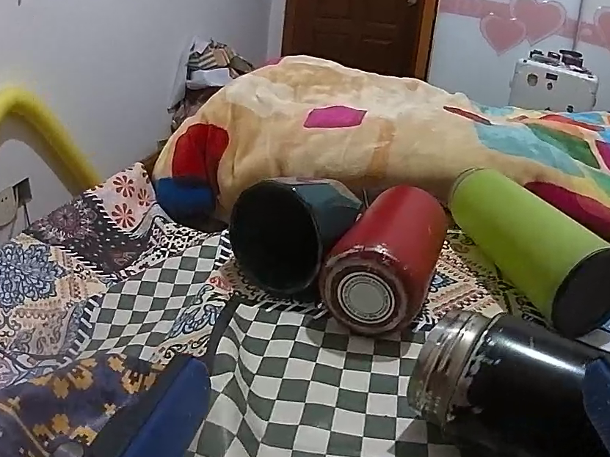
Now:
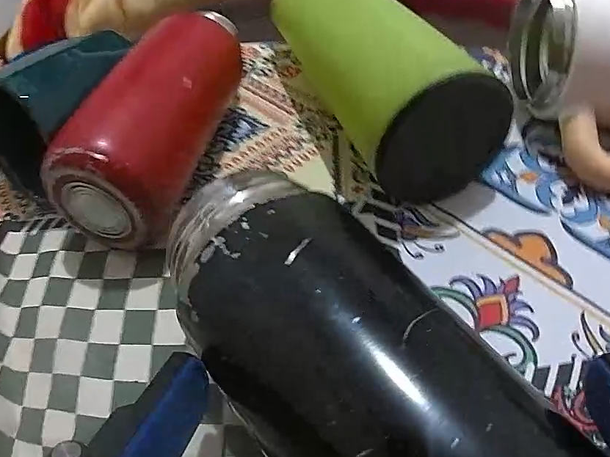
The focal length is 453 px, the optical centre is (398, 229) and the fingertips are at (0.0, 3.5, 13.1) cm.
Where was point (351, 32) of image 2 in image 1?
[525, 220]
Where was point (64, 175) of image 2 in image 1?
[357, 265]
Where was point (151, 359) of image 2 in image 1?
[397, 404]
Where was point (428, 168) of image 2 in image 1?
[585, 313]
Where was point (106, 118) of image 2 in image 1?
[388, 239]
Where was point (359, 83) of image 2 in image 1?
[535, 255]
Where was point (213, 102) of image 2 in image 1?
[437, 251]
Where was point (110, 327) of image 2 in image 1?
[358, 381]
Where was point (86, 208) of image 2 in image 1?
[357, 296]
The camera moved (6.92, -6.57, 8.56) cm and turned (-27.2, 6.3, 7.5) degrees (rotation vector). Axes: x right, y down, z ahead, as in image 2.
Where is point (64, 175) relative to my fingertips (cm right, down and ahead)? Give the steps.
Same point in image 1: (357, 265)
Lens distortion: too large to triangulate
Depth ≈ 13.0 cm
Right of the camera ≈ -12.0 cm
Down from the camera ≈ -1.9 cm
Offset = (right, down, depth) − fingertips = (-12.0, -1.9, 13.0) − (0.0, 3.5, 13.1) = (-12.0, -5.4, -0.1) cm
Would closing now pinch that exact spot? no
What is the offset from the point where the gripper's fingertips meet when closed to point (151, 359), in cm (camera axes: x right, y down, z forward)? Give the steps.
Same point in image 1: (397, 404)
Lens distortion: too large to triangulate
Depth ≈ 14.1 cm
Right of the camera ≈ -8.9 cm
Down from the camera ≈ 4.7 cm
Offset = (right, down, depth) − fingertips = (-8.9, 4.7, 14.1) − (0.0, 3.5, 13.1) = (-8.9, 1.2, 1.0) cm
Would closing now pinch that exact spot? no
